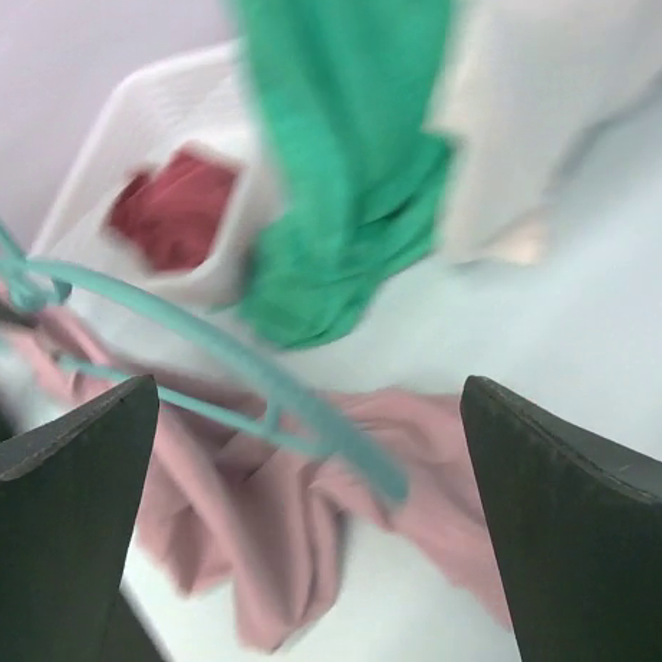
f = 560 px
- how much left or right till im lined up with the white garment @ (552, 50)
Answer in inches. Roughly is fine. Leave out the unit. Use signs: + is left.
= -6
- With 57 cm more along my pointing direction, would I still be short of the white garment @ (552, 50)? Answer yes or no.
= No
